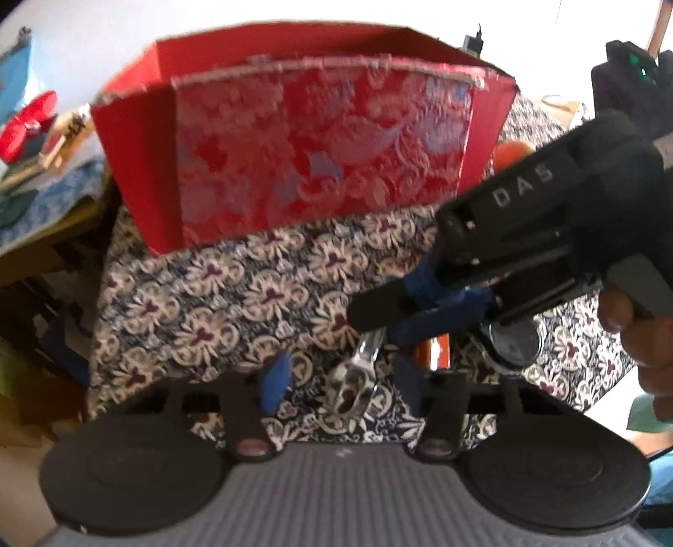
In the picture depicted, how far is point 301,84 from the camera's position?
14.3 centimetres

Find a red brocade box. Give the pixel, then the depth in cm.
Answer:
(303, 143), 17.6 cm

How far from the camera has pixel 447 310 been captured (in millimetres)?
151

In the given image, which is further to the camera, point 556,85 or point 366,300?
point 556,85

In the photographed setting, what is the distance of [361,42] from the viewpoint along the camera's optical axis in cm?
28.1

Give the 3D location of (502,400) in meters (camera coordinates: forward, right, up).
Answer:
(0.079, 0.046, -0.035)

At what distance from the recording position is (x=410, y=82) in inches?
6.28

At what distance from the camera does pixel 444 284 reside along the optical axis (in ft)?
0.357

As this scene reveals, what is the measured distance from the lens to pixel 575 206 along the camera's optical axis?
7.0 cm

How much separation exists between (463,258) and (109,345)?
0.212 meters

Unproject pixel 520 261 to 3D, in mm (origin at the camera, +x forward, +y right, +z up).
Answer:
(95, 59, 6)

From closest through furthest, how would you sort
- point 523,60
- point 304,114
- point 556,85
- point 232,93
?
point 232,93 < point 304,114 < point 523,60 < point 556,85

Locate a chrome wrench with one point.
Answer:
(351,385)

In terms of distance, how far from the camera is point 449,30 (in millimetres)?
580

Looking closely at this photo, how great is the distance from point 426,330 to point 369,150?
12.3 centimetres

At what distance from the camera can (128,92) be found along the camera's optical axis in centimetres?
11.0

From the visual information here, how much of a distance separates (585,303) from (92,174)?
55.3 centimetres

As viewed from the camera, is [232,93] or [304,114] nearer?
[232,93]

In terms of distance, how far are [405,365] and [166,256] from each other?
191 millimetres

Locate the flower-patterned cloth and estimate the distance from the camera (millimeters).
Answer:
(202, 312), 186 millimeters
